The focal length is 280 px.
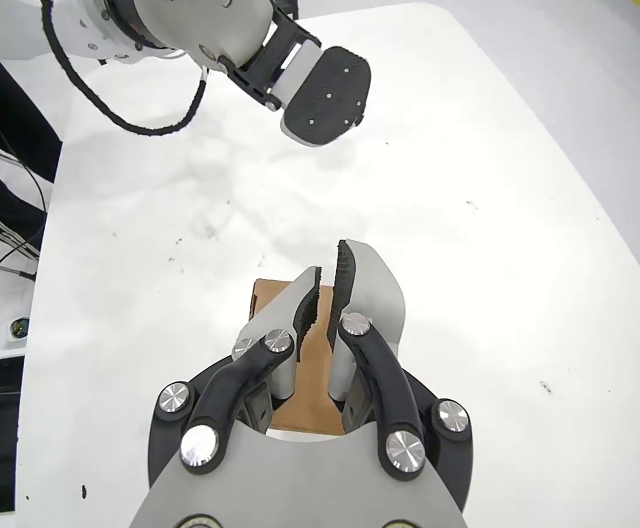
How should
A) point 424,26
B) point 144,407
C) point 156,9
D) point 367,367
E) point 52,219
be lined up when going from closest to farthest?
point 367,367, point 156,9, point 144,407, point 52,219, point 424,26

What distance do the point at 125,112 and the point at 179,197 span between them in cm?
17.8

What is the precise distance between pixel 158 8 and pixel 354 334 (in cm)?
18.5

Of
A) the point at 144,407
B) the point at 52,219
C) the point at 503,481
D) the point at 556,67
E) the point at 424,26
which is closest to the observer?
the point at 503,481

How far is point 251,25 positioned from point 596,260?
0.346 m

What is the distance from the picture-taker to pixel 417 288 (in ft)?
0.848

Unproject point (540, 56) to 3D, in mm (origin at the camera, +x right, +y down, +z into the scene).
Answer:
(1094, -1026, 1292)

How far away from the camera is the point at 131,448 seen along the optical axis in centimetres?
21.9

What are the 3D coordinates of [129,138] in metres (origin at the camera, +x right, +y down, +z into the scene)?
(-0.241, -0.158, 0.343)

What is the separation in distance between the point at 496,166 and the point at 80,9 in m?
0.378

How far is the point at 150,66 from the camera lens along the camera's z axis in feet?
1.299

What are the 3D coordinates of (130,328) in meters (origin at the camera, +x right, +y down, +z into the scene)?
(-0.172, 0.059, 0.254)

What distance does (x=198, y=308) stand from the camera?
0.259m

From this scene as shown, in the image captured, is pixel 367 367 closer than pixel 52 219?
Yes

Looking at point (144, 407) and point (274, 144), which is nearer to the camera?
point (144, 407)

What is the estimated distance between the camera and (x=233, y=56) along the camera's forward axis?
0.493 ft

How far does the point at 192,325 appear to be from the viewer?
0.254 m

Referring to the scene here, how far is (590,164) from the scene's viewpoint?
3.450ft

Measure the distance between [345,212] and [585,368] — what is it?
0.815 feet

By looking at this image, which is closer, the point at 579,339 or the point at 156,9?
the point at 156,9

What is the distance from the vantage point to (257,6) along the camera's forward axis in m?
0.141

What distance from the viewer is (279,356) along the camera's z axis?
8.2 cm

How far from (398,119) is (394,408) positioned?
1.132ft
